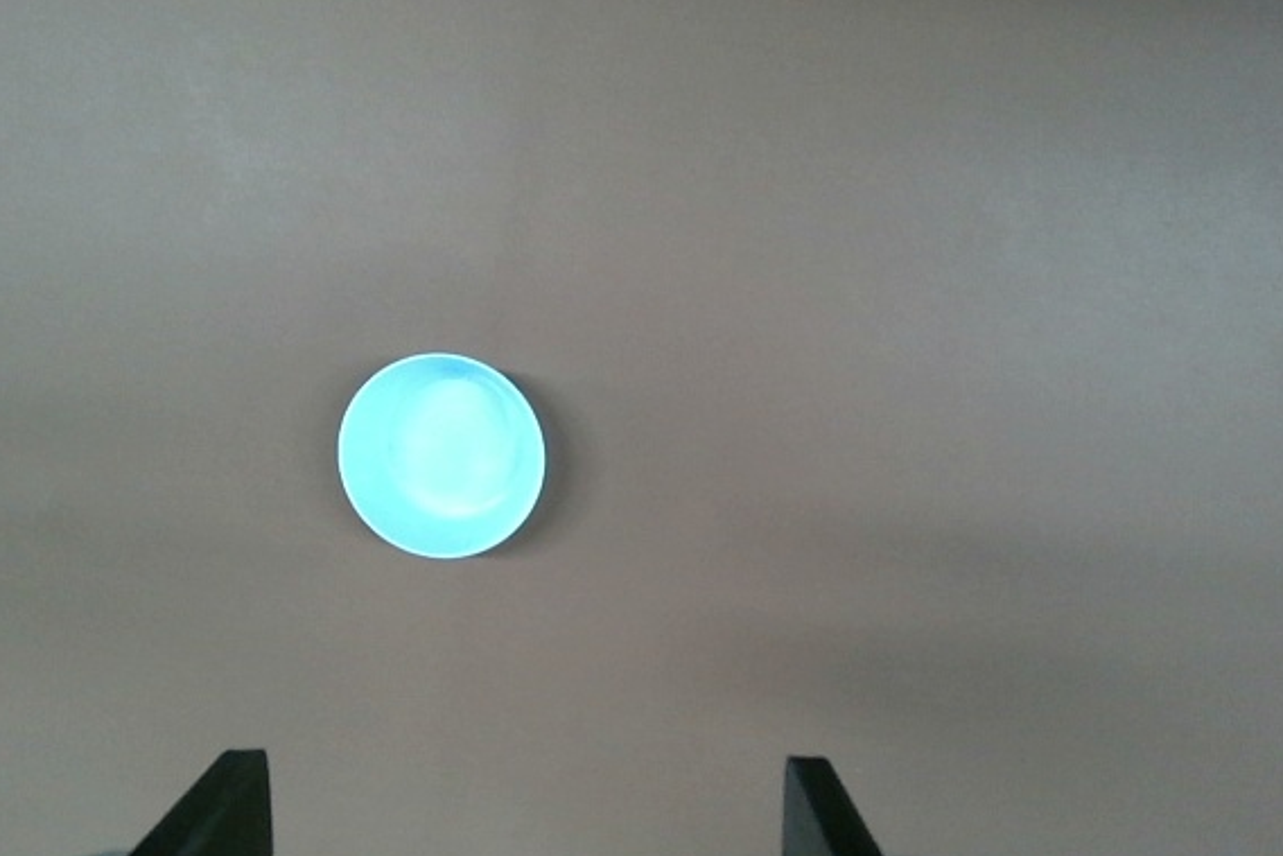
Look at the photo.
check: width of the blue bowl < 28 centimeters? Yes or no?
Yes.
